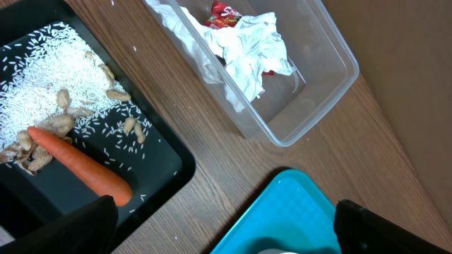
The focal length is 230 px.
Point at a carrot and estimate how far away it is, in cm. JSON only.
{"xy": [99, 178], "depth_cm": 26.3}
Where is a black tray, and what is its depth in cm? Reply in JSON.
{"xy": [41, 197], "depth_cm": 26.4}
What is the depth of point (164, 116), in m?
0.325
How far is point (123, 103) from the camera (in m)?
0.304
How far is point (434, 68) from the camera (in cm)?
37.2
